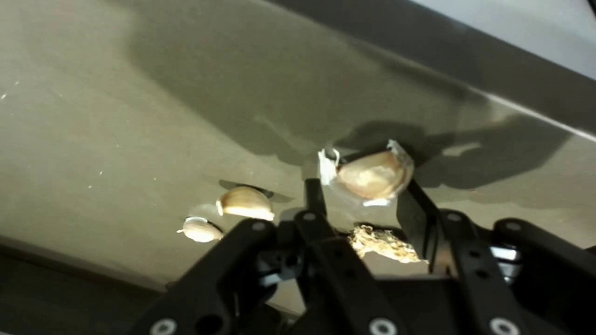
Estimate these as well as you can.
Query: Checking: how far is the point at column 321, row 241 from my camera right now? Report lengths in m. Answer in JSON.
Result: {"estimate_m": 0.104}
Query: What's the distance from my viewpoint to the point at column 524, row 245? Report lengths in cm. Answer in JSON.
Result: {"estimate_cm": 11.0}
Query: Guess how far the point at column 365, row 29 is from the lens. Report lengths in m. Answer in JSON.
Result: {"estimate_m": 0.114}
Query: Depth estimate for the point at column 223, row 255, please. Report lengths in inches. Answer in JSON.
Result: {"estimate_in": 4.1}
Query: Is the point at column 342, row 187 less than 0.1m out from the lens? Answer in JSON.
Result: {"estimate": false}
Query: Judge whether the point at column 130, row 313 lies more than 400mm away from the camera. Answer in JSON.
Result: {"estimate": true}
